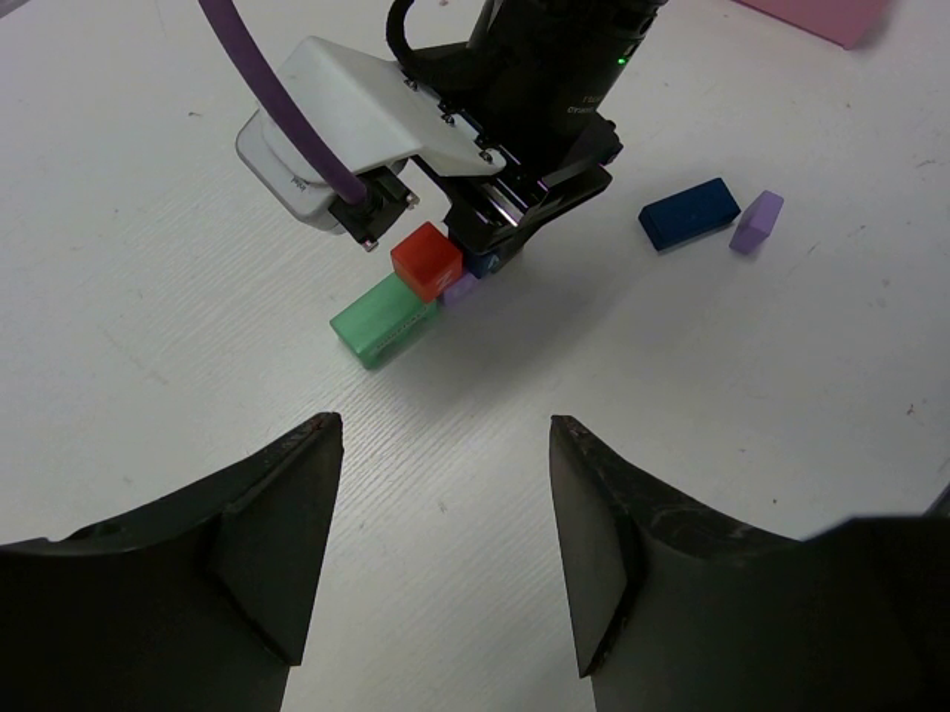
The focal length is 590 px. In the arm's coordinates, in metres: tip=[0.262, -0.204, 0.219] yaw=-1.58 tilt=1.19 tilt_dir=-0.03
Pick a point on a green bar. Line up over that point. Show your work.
Green bar: pixel (380, 322)
Spot straight below the gripper: (444, 494)
Gap right in the picture ≈ -0.039 m
Gap up in the picture ≈ 0.098 m
Picture right, in the arm's axes = (cos(yaw), sin(yaw)) = (cos(-1.58), sin(-1.58)) = (-0.009, -1.000)
Picture up, in the arm's axes = (-sin(yaw), cos(yaw)) = (1.000, -0.009)
Move = gap right × picture right + gap up × picture up = -0.039 × (-0.009, -1.000) + 0.098 × (1.000, -0.009) = (0.098, 0.038) m
New position = tip + move = (0.262, -0.204) + (0.098, 0.038) = (0.360, -0.166) m
Length of the move = √(0.098² + 0.038²) = 0.105 m
Lined up already (within 0.02 m)? 0.105 ≥ 0.02, so no
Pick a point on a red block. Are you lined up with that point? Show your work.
Red block: pixel (426, 260)
Spot straight below the gripper: (444, 494)
Gap right in the picture ≈ -0.011 m
Gap up in the picture ≈ 0.123 m
Picture right, in the arm's axes = (cos(yaw), sin(yaw)) = (cos(-1.58), sin(-1.58)) = (-0.009, -1.000)
Picture up, in the arm's axes = (-sin(yaw), cos(yaw)) = (1.000, -0.009)
Move = gap right × picture right + gap up × picture up = -0.011 × (-0.009, -1.000) + 0.123 × (1.000, -0.009) = (0.123, 0.010) m
New position = tip + move = (0.262, -0.204) + (0.123, 0.010) = (0.385, -0.194) m
Length of the move = √(0.123² + 0.010²) = 0.123 m
Lined up (within 0.02 m)? 0.123 ≥ 0.02, so no
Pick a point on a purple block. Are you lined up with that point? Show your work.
Purple block: pixel (757, 223)
Spot straight below the gripper: (444, 494)
Gap right in the picture ≈ 0.196 m
Gap up in the picture ≈ 0.166 m
Picture right, in the arm's axes = (cos(yaw), sin(yaw)) = (cos(-1.58), sin(-1.58)) = (-0.009, -1.000)
Picture up, in the arm's axes = (-sin(yaw), cos(yaw)) = (1.000, -0.009)
Move = gap right × picture right + gap up × picture up = 0.196 × (-0.009, -1.000) + 0.166 × (1.000, -0.009) = (0.164, -0.197) m
New position = tip + move = (0.262, -0.204) + (0.164, -0.197) = (0.426, -0.401) m
Length of the move = √(0.164² + (-0.197)²) = 0.256 m
Lined up (within 0.02 m)? 0.256 ≥ 0.02, so no
